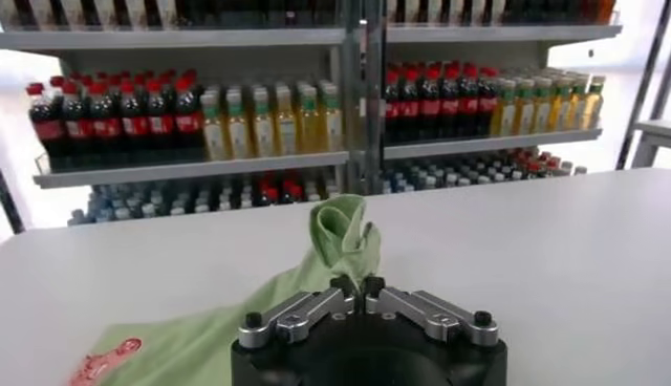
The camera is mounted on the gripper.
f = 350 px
Can you tell how far the spot at <582, 317> is from the camera? Answer: approx. 12.9 inches
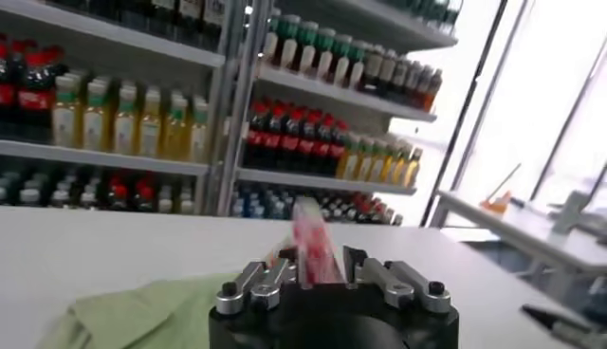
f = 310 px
Can you tell how far the spot at <74, 129> is from the camera? Answer: approx. 34.5 inches
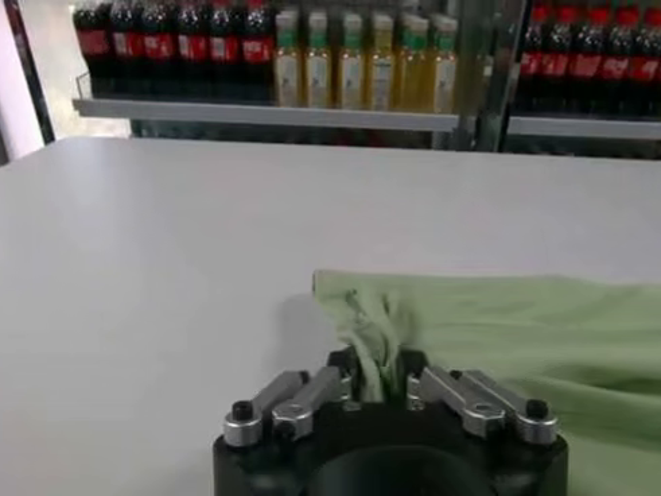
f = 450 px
Can you tell how far the spot at <580, 281> is from the camera? Answer: approx. 11.4 inches
